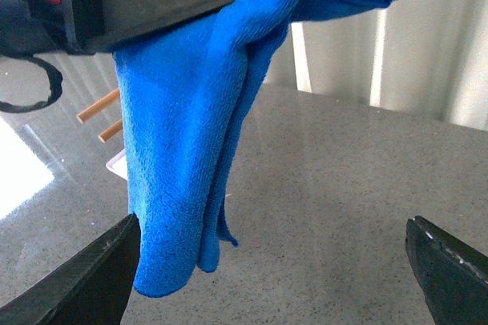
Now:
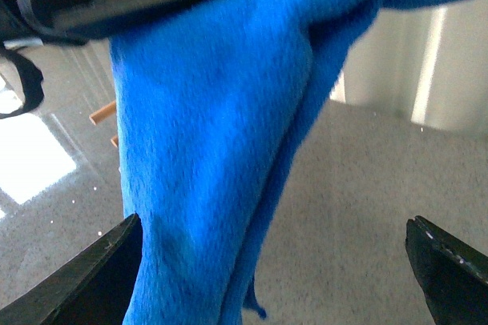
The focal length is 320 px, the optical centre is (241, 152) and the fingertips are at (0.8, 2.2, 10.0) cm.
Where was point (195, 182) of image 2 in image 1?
[182, 141]
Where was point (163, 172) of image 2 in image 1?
[161, 137]
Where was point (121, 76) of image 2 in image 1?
[126, 76]
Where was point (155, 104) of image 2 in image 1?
[151, 94]
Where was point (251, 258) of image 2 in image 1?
[219, 191]
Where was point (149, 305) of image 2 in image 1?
[157, 224]
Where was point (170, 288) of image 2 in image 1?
[170, 208]
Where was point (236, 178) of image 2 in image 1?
[206, 137]
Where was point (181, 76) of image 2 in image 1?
[168, 76]
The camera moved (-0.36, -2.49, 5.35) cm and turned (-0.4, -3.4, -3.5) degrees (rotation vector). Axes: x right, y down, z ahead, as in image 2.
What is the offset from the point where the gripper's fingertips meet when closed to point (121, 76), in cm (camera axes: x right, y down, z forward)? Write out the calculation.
Match in image 1: (126, 76)
Lens distortion: small
With the camera's turn undone = (126, 76) rotated by (0.4, 3.4, 3.5) degrees = (152, 69)
Disparity in x = 152 - 121 = 31 px
Pixels from centre = 152 - 241 = -89 px
Depth = (focal length × move right - pixels from centre × move ahead) / disparity = (320 × (-0.36) - (-89) × 5.35) / 31 = (-115.2 - (-476.15)) / 31 = 360.95 / 31 = 11.6 cm
Right of the camera = (x - centre x) × depth / focal length = (121 - 241) × 11.6 / 320 = -4.3 cm
Down from the camera = (y - centre y) × depth / focal length = (76 - 152) × 11.6 / 320 = -2.8 cm
From the fingertips = (right, down, depth) - fingertips = (-4.3, -2.8, 11.6) - (0.8, 2.2, 10.0) = (-5.1, -5.0, 1.6) cm
Between the fingers? no
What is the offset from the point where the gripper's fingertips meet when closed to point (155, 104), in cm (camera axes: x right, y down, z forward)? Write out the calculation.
Match in image 1: (151, 94)
Lens distortion: small
With the camera's turn undone = (151, 94) rotated by (0.4, 3.4, 3.5) degrees = (175, 88)
Disparity in x = 175 - 155 = 20 px
Pixels from centre = 175 - 241 = -66 px
Depth = (focal length × move right - pixels from centre × move ahead) / disparity = (320 × (-0.36) - (-66) × 5.35) / 20 = (-115.2 - (-353.1)) / 20 = 237.9 / 20 = 11.9 cm
Right of the camera = (x - centre x) × depth / focal length = (155 - 241) × 11.9 / 320 = -3.2 cm
Down from the camera = (y - centre y) × depth / focal length = (104 - 152) × 11.9 / 320 = -1.8 cm
From the fingertips = (right, down, depth) - fingertips = (-3.2, -1.8, 11.9) - (0.8, 2.2, 10.0) = (-4.0, -4.0, 1.9) cm
Between the fingers? no
